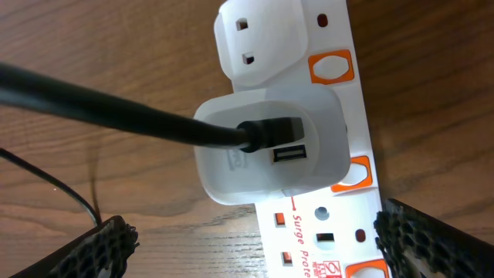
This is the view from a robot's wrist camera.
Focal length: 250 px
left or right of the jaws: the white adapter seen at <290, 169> right
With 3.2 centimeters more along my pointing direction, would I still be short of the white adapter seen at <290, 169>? no
